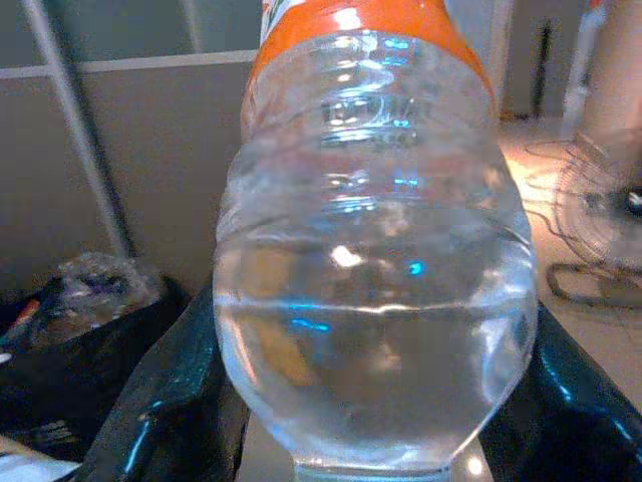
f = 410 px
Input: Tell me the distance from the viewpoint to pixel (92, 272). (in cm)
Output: 95.0 cm
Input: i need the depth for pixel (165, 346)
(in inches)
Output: 2.6 in
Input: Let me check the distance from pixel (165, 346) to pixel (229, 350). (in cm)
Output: 1.2 cm
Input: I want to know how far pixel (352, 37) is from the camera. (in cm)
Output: 7.8 cm
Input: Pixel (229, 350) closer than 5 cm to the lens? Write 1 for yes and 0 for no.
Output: 0
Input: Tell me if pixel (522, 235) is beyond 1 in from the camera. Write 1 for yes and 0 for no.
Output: 1
